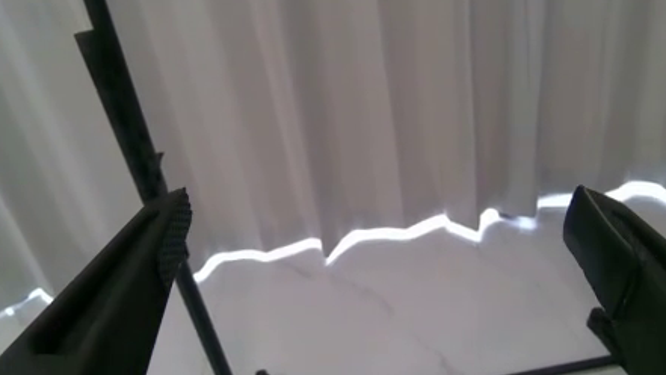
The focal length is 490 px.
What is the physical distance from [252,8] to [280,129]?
0.981 feet

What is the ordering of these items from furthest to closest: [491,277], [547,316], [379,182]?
1. [379,182]
2. [491,277]
3. [547,316]

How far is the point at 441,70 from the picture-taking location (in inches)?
48.70

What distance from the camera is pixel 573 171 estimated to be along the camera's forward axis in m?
1.398

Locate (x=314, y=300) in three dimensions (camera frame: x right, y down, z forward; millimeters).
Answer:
(-44, 292, 1250)

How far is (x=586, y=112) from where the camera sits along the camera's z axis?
131.5 centimetres

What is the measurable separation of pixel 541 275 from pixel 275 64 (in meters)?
0.835

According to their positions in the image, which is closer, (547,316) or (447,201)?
(547,316)

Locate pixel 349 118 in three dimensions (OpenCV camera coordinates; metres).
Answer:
(0.047, -0.179, 1.296)

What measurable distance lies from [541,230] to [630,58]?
1.632ft

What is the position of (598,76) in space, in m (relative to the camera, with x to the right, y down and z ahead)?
(0.691, -0.287, 1.269)

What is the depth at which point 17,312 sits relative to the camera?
4.539 ft

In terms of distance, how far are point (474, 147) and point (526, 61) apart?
242mm

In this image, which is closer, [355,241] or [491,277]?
[491,277]

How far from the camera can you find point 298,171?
4.356ft

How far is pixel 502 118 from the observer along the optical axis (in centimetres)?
129.7

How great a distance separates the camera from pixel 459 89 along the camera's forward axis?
4.085 ft

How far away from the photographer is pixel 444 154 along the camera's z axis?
52.85 inches

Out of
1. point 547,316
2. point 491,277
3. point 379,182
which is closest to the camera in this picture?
point 547,316

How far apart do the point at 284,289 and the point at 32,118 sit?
2.522 ft

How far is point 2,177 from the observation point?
1.272 m

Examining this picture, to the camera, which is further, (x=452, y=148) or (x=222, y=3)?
(x=452, y=148)

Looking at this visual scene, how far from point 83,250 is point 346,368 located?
87.2 cm
